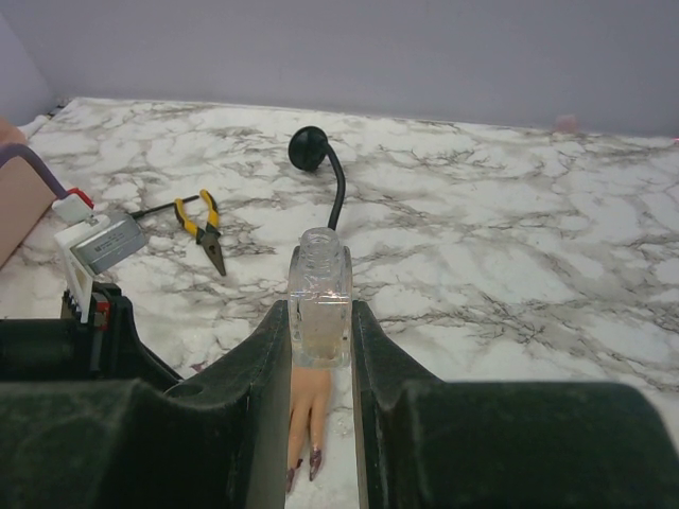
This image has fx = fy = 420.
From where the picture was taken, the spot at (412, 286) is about 19.6 in away.
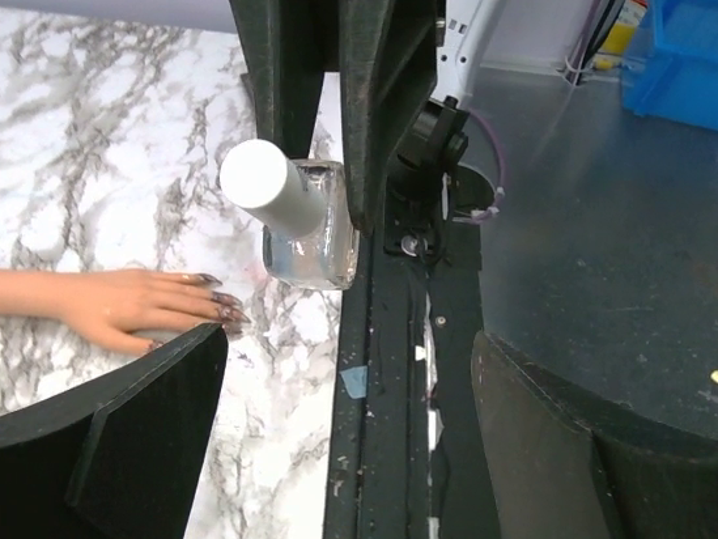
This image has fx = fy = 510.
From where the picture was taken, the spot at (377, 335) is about 21.0 in away.
